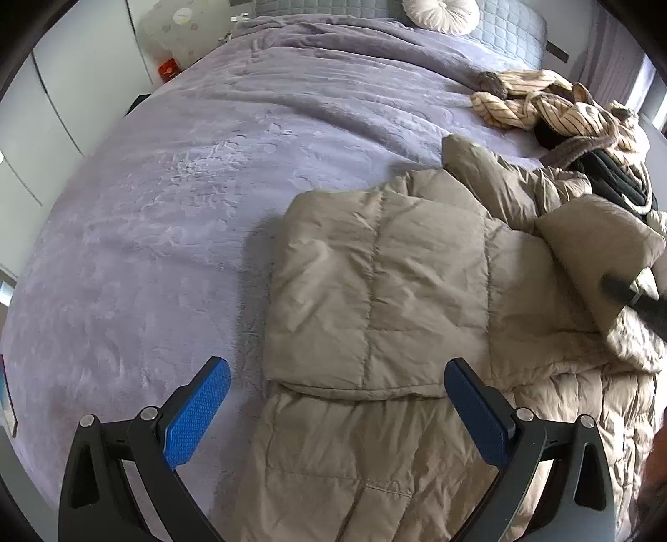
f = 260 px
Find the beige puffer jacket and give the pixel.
(375, 283)
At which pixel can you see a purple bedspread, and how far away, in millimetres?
(187, 200), 273 millimetres
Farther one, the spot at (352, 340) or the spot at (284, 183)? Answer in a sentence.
Given the spot at (352, 340) and the spot at (284, 183), the farther one from the lens is the spot at (284, 183).
